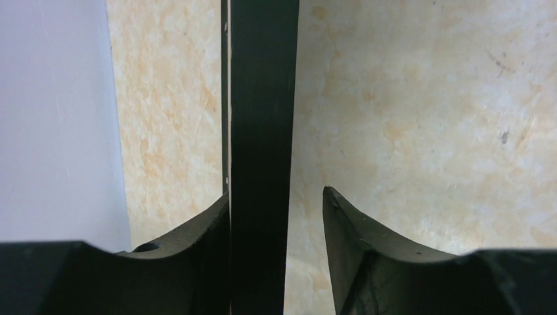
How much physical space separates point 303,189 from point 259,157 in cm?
29.5

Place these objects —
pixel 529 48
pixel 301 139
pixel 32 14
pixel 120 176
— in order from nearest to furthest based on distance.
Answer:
pixel 529 48
pixel 301 139
pixel 32 14
pixel 120 176

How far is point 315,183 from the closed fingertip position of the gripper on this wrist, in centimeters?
22.7

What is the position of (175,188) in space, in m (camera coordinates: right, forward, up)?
(-0.200, 0.525, -0.057)

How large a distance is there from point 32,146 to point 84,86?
0.452 feet

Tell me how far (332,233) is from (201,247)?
65 mm

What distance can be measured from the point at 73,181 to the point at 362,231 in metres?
0.631

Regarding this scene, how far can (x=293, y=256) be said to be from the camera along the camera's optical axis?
16.40 inches

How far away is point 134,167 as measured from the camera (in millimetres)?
579

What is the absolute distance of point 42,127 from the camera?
49.0cm

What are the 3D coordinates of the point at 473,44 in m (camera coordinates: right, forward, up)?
(0.175, 0.258, 0.104)

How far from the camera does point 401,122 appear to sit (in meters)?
0.303

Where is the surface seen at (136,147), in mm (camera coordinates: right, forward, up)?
(-289, 559, 19)

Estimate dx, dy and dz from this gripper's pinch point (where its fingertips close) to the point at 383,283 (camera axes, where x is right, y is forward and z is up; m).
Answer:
(0.022, -0.086, -0.009)

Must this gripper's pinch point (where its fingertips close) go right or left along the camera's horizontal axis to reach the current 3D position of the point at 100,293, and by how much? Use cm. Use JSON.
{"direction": "left", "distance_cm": 2.4}

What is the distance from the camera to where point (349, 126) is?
334 millimetres

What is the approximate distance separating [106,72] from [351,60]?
493 millimetres

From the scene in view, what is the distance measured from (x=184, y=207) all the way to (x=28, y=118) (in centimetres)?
29.7

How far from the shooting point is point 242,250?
0.328 ft

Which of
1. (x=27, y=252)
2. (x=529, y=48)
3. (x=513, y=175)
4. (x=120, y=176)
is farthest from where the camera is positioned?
(x=120, y=176)

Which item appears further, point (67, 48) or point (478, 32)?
point (67, 48)

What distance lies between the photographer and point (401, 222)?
0.326m

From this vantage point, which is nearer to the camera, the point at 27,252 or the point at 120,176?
the point at 27,252

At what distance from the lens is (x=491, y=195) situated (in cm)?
27.5

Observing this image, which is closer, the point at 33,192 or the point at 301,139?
the point at 301,139

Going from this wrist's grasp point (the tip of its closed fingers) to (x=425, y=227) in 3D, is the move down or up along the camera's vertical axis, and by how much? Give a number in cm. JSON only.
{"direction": "down", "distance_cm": 5.8}

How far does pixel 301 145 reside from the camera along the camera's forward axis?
371mm
